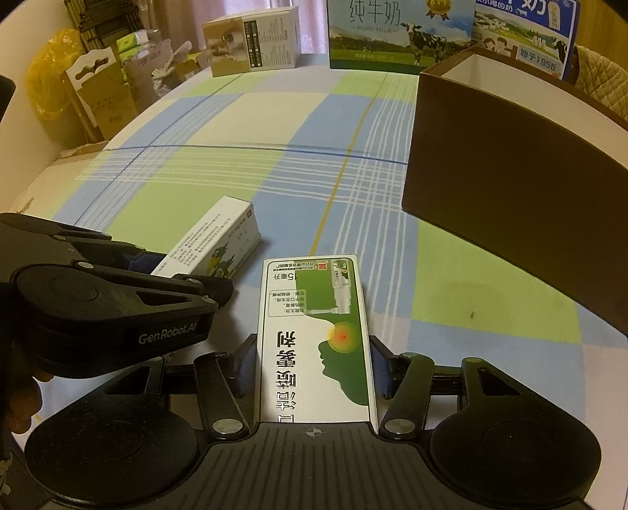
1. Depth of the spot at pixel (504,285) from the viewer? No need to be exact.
187 mm
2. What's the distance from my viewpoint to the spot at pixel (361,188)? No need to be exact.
258 mm
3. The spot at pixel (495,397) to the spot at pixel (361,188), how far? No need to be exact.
225 mm
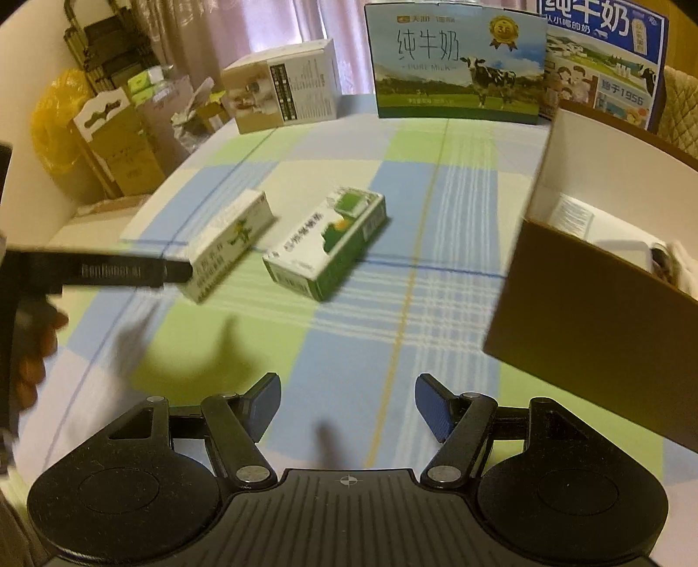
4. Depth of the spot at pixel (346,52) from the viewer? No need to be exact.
1139 mm
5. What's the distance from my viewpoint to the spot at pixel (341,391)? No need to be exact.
217 mm
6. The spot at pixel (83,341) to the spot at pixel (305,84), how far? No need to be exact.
486 mm
